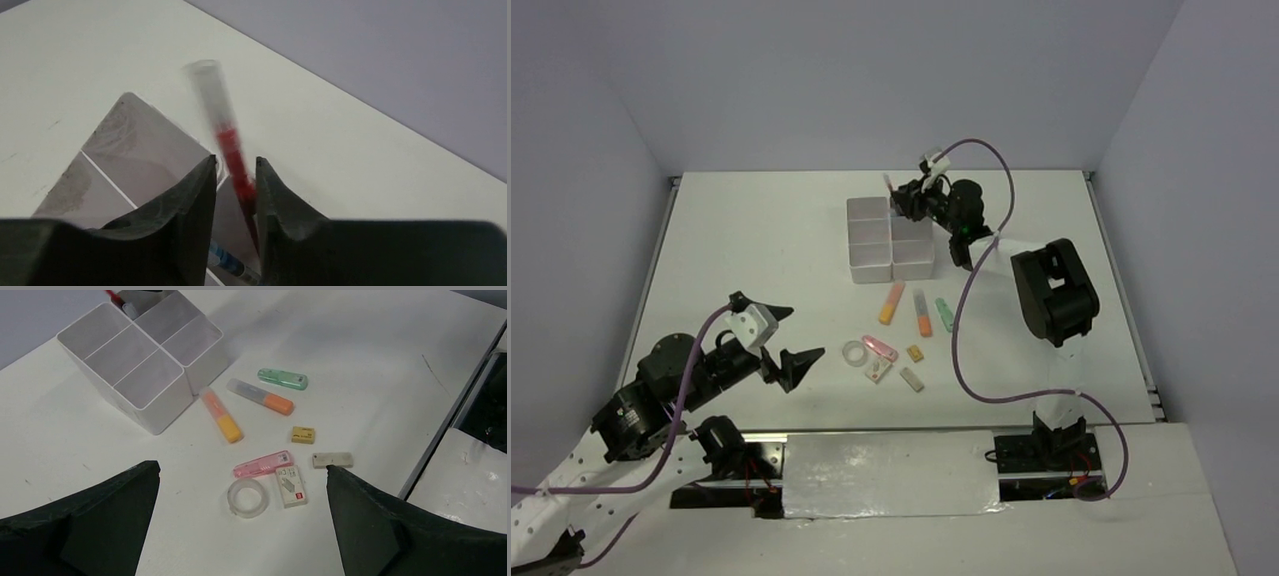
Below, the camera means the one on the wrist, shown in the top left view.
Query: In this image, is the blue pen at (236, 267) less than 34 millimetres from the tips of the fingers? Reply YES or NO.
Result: NO
